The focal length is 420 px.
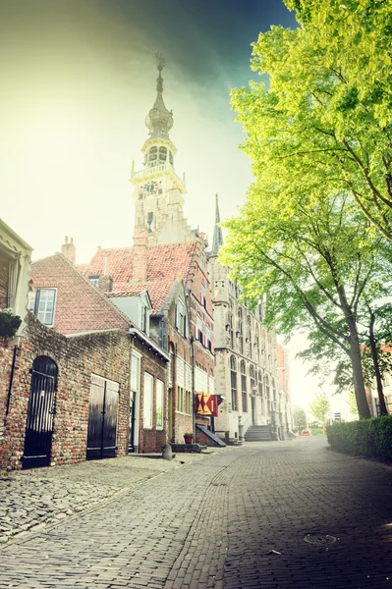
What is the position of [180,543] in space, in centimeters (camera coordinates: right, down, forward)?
(-18, 290, 495)

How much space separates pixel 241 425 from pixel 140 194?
127 ft

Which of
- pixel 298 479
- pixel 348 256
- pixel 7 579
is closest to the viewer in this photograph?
pixel 7 579

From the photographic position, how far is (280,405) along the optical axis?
62625mm

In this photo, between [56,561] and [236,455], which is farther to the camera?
[236,455]

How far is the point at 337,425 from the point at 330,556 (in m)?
19.1

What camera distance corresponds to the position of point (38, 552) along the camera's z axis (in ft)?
14.5

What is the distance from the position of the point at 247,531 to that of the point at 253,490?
364 centimetres

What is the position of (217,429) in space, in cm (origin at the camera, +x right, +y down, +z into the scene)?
(188, 1174, 3691)

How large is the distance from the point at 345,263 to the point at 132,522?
1360 centimetres

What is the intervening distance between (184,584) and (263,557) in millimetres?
1051

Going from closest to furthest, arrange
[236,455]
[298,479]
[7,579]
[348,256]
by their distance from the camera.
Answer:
[7,579] < [298,479] < [348,256] < [236,455]

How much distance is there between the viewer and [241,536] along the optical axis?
525cm

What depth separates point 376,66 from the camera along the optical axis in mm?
6812

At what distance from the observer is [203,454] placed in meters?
20.0

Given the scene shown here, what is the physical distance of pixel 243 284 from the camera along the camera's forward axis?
19031 millimetres

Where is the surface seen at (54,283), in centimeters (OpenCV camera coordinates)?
(-580, -46, 1741)

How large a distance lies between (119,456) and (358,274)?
11.8m

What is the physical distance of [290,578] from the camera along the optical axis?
3.79 metres

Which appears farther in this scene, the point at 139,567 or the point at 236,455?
the point at 236,455

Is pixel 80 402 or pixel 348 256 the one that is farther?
pixel 348 256

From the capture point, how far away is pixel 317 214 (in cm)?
1650

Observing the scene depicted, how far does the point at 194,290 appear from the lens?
28.6 metres
